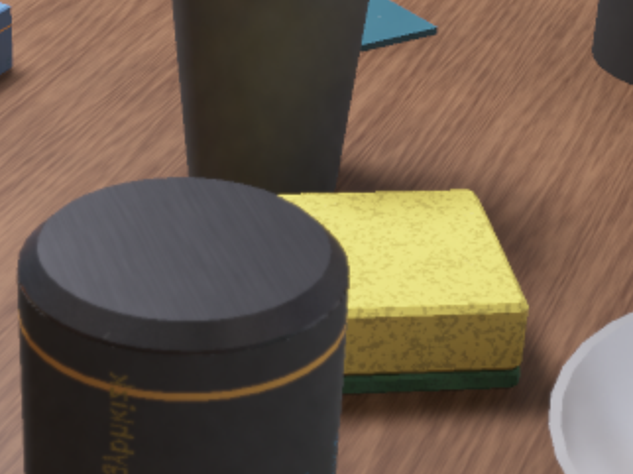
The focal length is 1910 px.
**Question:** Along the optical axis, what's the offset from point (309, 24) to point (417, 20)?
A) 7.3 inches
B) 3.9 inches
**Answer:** A

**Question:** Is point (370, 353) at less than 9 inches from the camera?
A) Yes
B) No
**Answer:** B

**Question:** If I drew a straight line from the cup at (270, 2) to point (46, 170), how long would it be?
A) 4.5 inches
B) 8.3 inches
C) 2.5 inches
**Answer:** A

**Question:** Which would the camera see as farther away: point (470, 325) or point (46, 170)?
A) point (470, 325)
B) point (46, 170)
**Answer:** B

